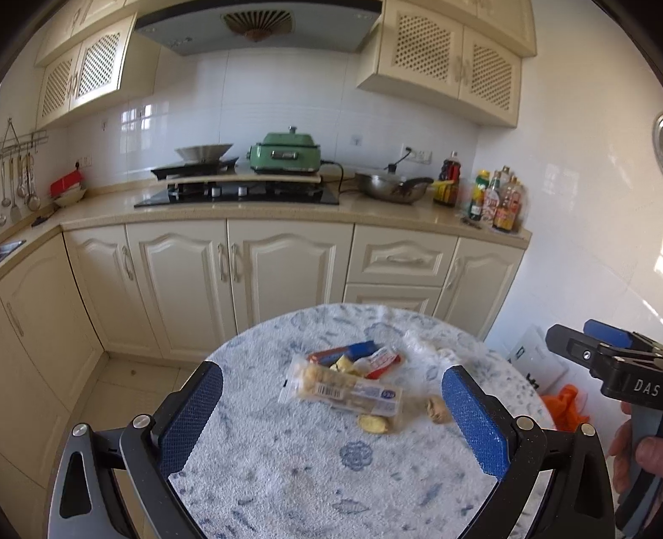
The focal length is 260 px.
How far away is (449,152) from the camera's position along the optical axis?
1.35m

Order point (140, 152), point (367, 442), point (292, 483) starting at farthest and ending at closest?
point (140, 152), point (367, 442), point (292, 483)

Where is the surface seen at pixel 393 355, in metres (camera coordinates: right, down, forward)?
(0.097, 0.132, 0.387)

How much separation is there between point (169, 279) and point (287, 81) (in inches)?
42.90

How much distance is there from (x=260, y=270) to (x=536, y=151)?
1296mm

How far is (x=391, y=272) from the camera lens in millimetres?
1011

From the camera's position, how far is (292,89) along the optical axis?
1.12 meters

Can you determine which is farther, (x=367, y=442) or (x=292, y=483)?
(x=367, y=442)

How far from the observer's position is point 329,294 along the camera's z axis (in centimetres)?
102.0

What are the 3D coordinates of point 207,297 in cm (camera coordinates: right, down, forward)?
(-48.3, 10.2, 95.5)

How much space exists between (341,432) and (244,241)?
734mm

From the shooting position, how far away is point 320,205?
876 mm

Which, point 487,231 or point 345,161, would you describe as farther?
point 345,161

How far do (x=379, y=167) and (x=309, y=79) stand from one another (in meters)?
0.62

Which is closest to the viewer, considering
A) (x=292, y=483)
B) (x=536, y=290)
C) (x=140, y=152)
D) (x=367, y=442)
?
(x=292, y=483)

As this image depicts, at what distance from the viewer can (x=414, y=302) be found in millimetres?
1101

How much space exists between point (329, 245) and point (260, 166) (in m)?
0.38

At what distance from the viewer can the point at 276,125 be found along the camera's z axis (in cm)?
119.5

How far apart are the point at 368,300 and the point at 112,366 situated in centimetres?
136.4

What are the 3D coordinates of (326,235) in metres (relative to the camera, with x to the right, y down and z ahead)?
(-0.017, -0.117, 0.902)

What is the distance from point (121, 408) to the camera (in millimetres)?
797

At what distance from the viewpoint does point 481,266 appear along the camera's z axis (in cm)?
105.8

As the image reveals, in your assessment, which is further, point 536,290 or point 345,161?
point 345,161
